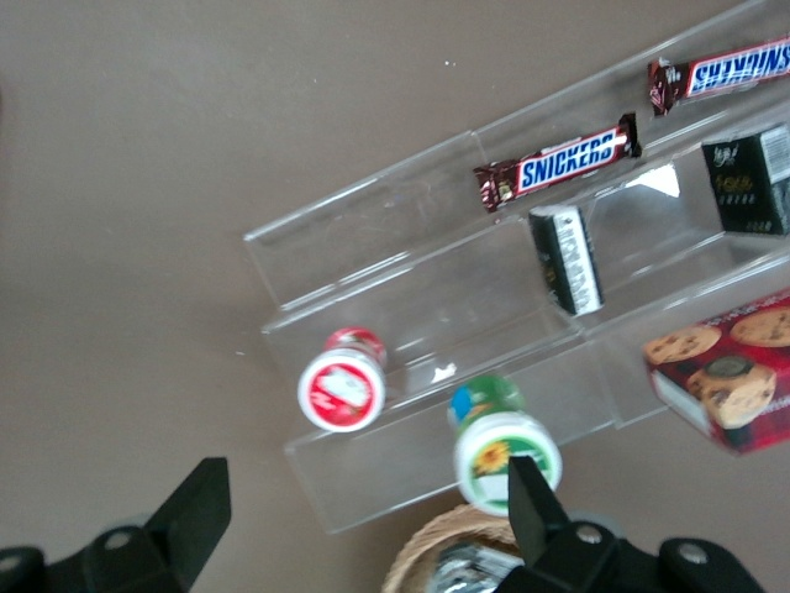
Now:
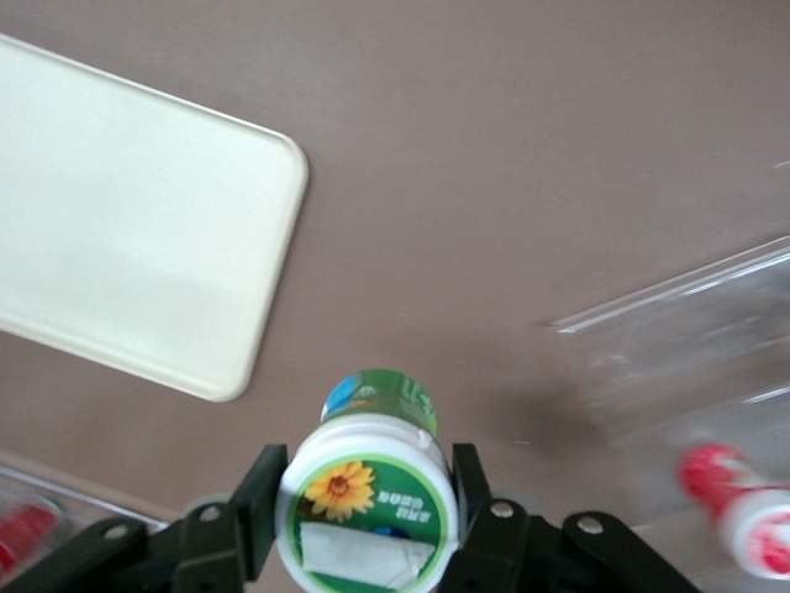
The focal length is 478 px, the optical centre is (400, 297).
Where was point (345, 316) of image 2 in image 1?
[52, 237]
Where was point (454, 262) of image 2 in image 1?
[148, 177]
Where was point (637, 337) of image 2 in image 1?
[333, 242]
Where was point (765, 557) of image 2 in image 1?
[318, 408]
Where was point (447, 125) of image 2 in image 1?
[120, 39]
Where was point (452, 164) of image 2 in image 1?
[131, 79]
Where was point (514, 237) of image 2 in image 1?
[200, 149]
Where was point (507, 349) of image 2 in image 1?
[211, 260]
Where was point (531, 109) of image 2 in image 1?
[198, 19]
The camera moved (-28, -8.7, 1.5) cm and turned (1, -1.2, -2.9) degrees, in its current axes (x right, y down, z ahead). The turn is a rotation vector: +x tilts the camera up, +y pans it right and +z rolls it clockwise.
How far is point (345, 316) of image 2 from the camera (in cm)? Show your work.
Match in image 1: (52, 237)
Lens distortion: small
Corrected for the turn = (52, 237) rotated by (-1, 1.2, 2.9) degrees = (71, 229)
Parallax in x = 71 − 345 = -274 px
Pixels from centre = 71 − 400 = -329 px
Depth = (focal length × move right − pixels from centre × move ahead) ÷ parallax = (478 × (-28) − (-329) × 1.5) ÷ (-274) = (-13384 − (-493.5)) ÷ (-274) = -12890.5 ÷ (-274) = 47.0 cm
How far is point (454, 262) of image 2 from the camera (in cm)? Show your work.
Match in image 1: (148, 177)
Lens distortion: small
Corrected for the turn = (148, 177) rotated by (-1, 1.2, 2.9) degrees = (168, 175)
Parallax in x = 168 − 454 = -286 px
Pixels from centre = 168 − 400 = -232 px
Depth = (focal length × move right − pixels from centre × move ahead) ÷ parallax = (478 × (-28) − (-232) × 1.5) ÷ (-286) = (-13384 − (-348)) ÷ (-286) = -13036 ÷ (-286) = 45.6 cm
